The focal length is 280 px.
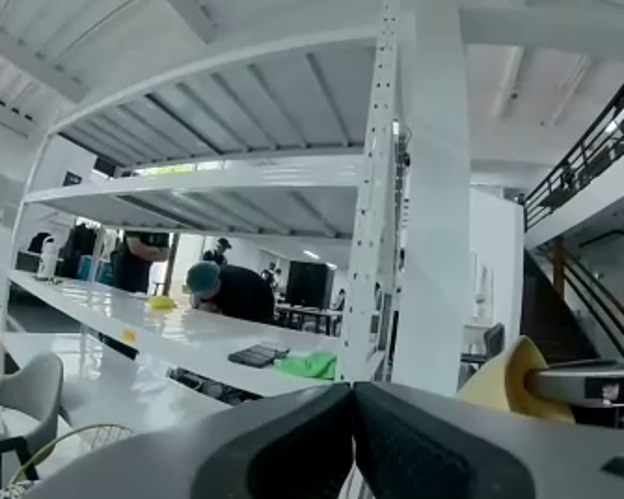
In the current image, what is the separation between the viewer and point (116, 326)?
707 millimetres

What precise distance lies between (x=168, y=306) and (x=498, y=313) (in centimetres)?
328.8

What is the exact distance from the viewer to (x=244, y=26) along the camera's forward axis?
1610 millimetres

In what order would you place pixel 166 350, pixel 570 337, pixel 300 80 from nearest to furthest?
pixel 166 350
pixel 300 80
pixel 570 337

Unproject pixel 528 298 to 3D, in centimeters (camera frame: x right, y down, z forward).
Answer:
(224.0, 52.8, 241.1)

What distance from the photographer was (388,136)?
0.543 m

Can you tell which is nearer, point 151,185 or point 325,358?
point 325,358

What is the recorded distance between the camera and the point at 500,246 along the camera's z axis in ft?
9.870

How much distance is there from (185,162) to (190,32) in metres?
0.918

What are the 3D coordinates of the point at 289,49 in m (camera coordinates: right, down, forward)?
(-0.076, -0.575, 0.710)

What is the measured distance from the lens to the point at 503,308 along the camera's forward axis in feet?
8.733

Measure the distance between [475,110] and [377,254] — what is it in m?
6.911

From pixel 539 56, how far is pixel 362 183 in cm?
639.8

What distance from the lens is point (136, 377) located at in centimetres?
124.3

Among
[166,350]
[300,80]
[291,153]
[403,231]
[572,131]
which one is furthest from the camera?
[572,131]

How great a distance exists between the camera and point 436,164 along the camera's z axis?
37.50 inches

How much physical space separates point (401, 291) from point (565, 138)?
6.949 m

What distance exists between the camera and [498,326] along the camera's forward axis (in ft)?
8.614

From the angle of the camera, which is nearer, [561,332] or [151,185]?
[151,185]

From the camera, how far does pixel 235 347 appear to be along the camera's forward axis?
684mm

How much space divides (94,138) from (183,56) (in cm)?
93.0

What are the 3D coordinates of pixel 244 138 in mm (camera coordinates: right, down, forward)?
(-339, -548, 1337)
